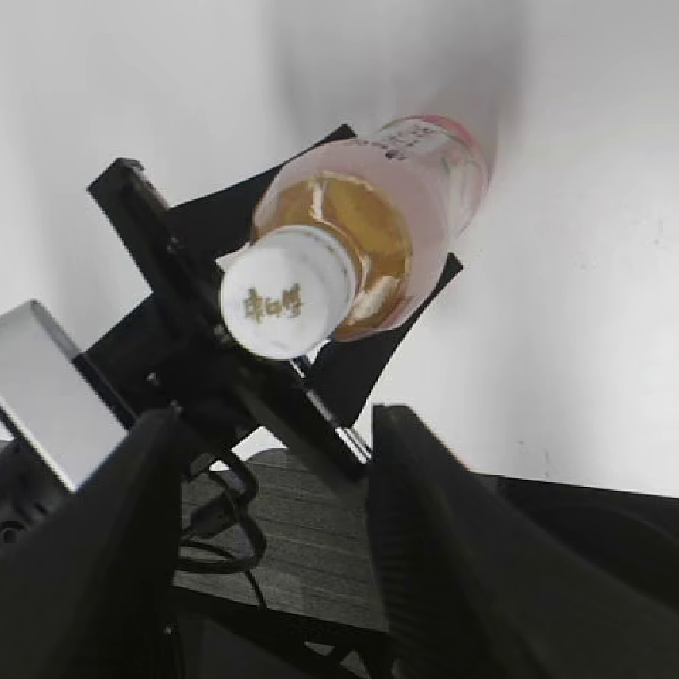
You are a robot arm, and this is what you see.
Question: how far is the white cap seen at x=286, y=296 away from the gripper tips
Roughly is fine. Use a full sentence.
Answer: From the end effector fingertips to the white cap seen at x=286, y=296 it is 5 cm.

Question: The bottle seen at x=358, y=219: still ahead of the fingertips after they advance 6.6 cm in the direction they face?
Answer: yes

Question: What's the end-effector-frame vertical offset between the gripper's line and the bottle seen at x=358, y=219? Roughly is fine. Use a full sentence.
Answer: In the eye-in-hand camera, the up/down gap between the gripper's aim and the bottle seen at x=358, y=219 is 2 cm up.

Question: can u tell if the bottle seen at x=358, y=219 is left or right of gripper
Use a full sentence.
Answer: With the gripper as reference, the bottle seen at x=358, y=219 sits to the right.

